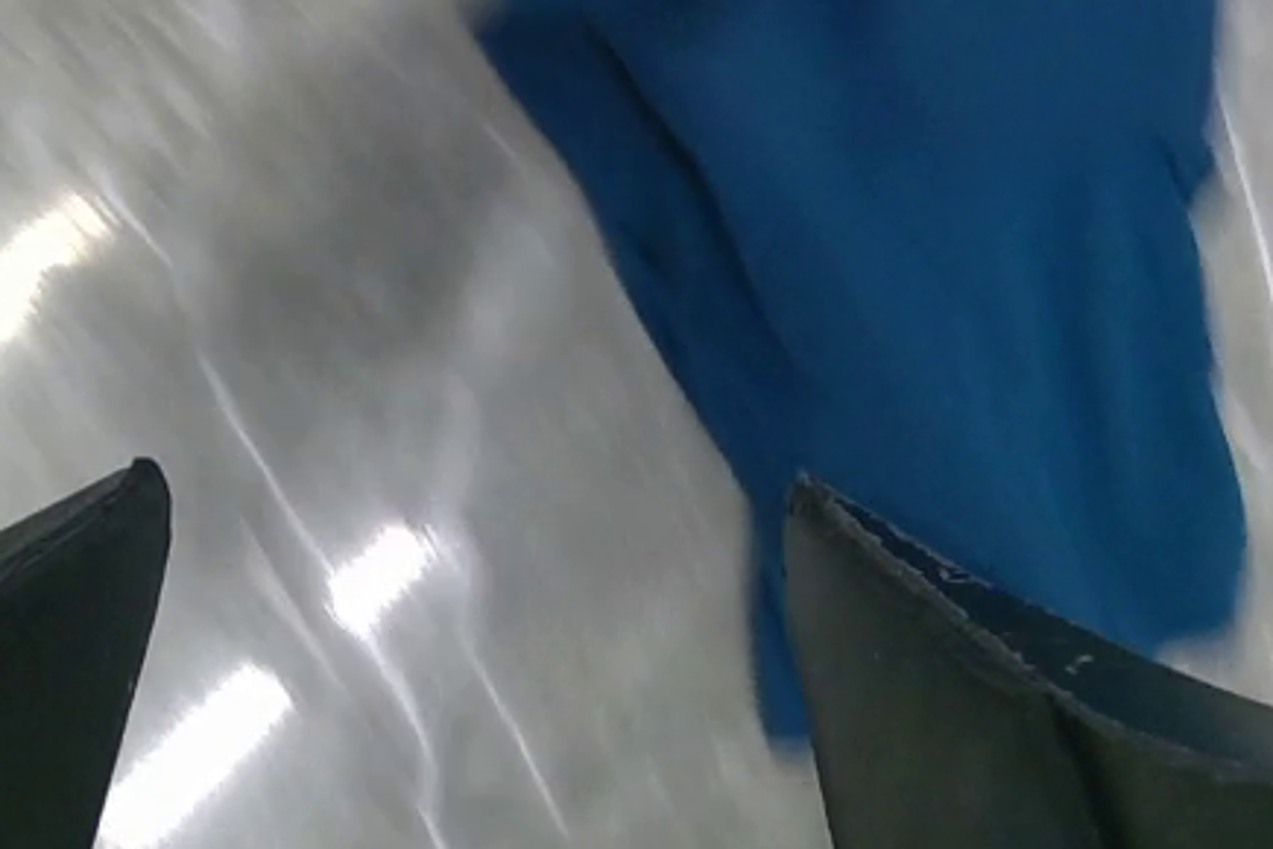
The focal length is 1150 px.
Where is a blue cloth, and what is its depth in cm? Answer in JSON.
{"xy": [855, 21], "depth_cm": 26.1}
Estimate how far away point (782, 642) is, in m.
0.31
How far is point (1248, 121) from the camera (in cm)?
32.8
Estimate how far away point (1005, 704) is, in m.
0.08
